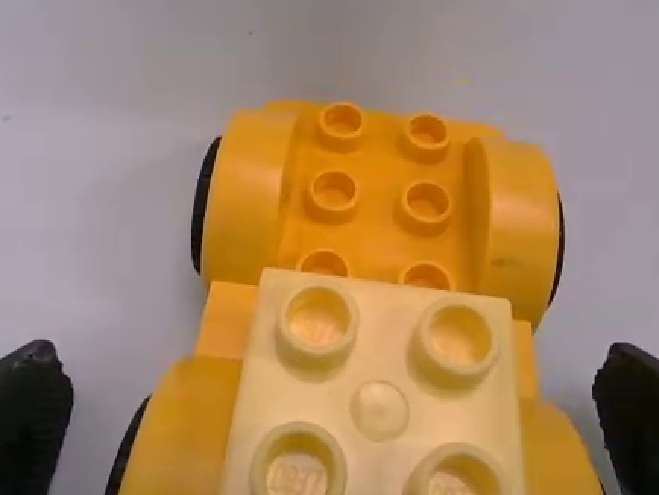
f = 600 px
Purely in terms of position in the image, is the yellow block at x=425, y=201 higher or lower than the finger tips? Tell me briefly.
The yellow block at x=425, y=201 is higher in the image.
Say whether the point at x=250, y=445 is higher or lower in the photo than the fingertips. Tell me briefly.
In the photo, the point at x=250, y=445 appears lower than the fingertips.
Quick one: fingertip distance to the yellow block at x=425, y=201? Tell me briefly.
I estimate 0.034 m.
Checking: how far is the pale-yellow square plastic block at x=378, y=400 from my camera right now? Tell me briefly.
It's about 0.066 m away.
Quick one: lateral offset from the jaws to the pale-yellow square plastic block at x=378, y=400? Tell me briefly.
0.005 m to the right to line up with the pale-yellow square plastic block at x=378, y=400.
